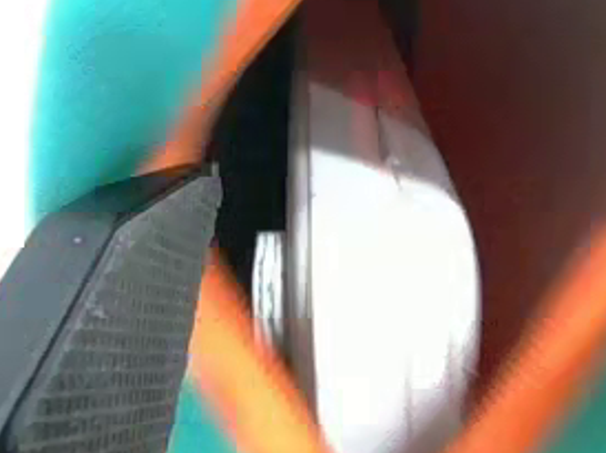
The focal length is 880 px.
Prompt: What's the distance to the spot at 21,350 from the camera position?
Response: 6.9cm

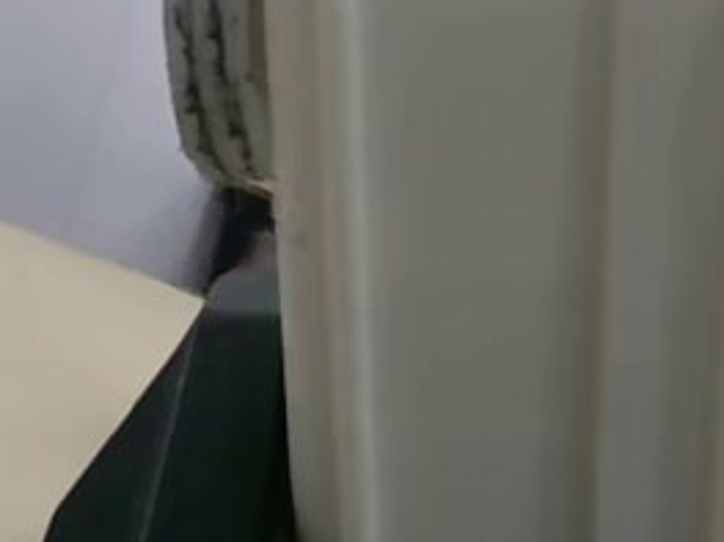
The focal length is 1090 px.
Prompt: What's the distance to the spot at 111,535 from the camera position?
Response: 6.1cm

